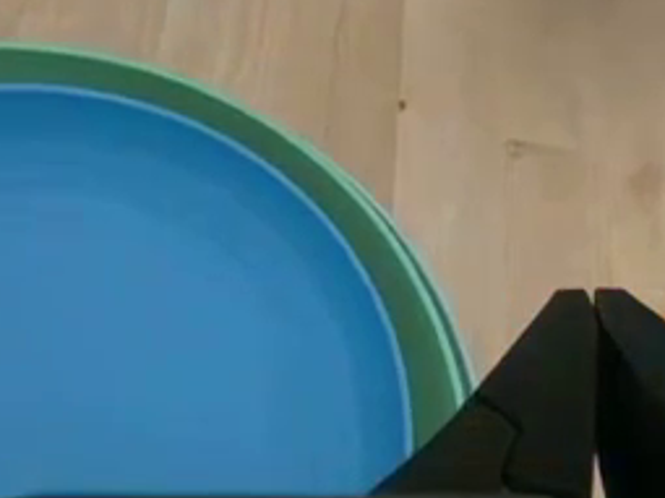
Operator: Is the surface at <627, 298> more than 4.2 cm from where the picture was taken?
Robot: yes
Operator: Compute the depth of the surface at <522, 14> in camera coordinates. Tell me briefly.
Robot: The depth is 36.4 cm.
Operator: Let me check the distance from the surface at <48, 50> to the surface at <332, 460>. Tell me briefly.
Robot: The distance is about 15.0 cm.
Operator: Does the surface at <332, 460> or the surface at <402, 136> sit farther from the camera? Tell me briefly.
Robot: The surface at <402, 136> is farther.
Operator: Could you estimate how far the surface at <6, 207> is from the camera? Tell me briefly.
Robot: Estimated at 26.5 cm.
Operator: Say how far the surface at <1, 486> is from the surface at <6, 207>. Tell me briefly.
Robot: roughly 7.6 cm
